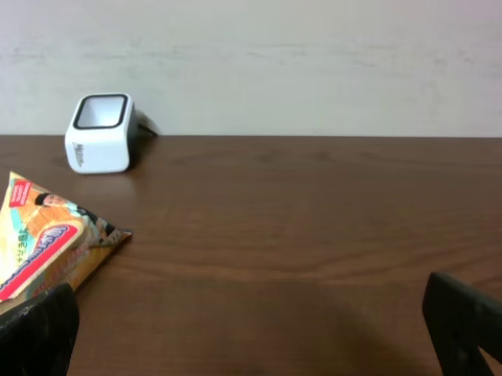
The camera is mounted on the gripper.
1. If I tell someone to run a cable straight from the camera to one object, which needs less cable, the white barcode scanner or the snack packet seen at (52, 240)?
the snack packet
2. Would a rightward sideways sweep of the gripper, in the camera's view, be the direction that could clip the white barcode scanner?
no
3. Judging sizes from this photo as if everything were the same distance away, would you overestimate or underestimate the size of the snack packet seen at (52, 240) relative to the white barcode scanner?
overestimate
